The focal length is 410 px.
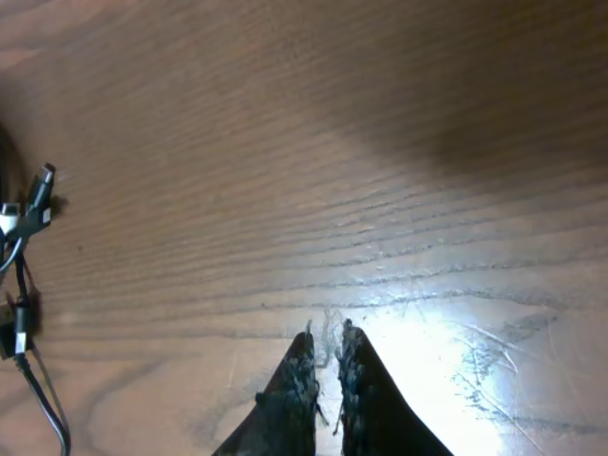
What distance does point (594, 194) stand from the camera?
14.4 cm

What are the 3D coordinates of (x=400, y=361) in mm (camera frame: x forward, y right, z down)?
(179, 43, 59)

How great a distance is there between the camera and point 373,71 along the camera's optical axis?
6.49 inches

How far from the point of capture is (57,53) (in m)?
0.22

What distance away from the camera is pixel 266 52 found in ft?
0.59

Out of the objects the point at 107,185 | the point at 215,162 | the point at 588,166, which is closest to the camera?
the point at 588,166

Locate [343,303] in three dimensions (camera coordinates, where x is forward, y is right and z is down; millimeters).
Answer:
(185, 18, 34)

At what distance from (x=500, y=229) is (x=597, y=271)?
37 mm

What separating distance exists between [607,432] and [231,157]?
193 mm

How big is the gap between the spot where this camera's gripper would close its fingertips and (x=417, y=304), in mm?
90

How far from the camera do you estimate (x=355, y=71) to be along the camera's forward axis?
0.549 feet

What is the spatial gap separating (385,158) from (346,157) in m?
0.02

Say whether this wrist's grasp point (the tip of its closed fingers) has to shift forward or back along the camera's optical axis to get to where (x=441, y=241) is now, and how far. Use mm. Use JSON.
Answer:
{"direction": "forward", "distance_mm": 71}

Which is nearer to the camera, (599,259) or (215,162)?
(599,259)

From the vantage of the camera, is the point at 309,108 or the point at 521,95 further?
the point at 309,108

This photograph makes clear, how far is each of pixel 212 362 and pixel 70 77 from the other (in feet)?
0.55

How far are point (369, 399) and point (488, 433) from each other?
0.452 ft

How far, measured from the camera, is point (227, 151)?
19.4 centimetres

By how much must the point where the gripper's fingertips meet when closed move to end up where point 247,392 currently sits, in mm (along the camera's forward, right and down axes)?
(117, -32, 50)

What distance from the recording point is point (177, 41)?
0.20 m

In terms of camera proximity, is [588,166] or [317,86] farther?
[317,86]

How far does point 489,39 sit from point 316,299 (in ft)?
0.42

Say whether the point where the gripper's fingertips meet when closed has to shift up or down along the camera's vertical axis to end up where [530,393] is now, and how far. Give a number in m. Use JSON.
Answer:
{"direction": "down", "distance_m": 0.032}

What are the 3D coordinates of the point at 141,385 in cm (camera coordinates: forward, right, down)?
(23.7, -9.3, 9.0)

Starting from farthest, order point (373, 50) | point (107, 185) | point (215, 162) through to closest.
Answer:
1. point (107, 185)
2. point (215, 162)
3. point (373, 50)

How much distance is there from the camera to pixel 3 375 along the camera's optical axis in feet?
0.92

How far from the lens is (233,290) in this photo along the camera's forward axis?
0.20 metres
